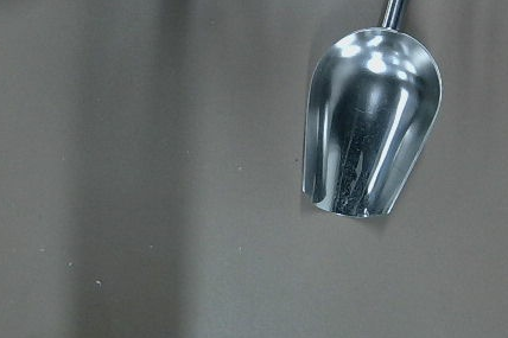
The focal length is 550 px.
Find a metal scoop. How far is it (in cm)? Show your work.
Position in the image: (374, 121)
Endpoints: (338, 41), (441, 85)
Size in pixels = sqrt((441 - 338)^2 + (85 - 41)^2) = 112 px
Actual size ≈ 8.4 cm
Depth = focal length * actual size / size in pixels = 550 * 8.4 / 112 = 41.2 cm
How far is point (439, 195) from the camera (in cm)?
44.7
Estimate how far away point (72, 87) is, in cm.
44.1
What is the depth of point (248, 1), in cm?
44.9
